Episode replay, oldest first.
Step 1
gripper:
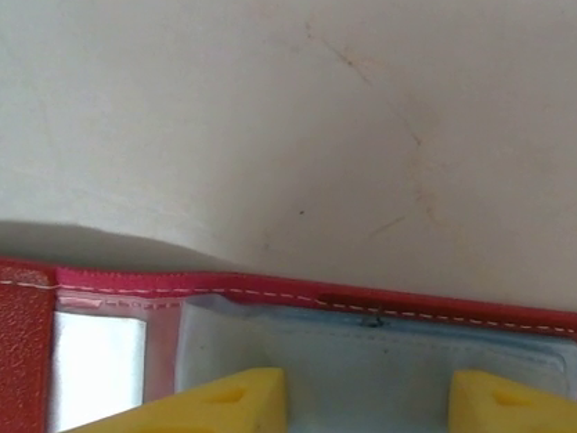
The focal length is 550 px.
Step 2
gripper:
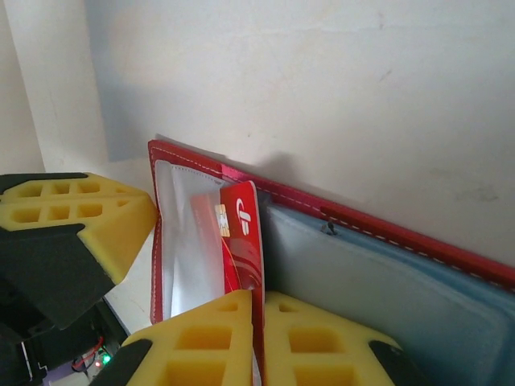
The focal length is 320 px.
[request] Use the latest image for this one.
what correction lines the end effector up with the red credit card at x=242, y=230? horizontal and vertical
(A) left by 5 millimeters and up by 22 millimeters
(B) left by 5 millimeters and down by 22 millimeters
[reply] (A) left by 5 millimeters and up by 22 millimeters
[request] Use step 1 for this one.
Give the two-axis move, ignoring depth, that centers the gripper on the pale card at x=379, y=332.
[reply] right by 2 millimeters and up by 11 millimeters
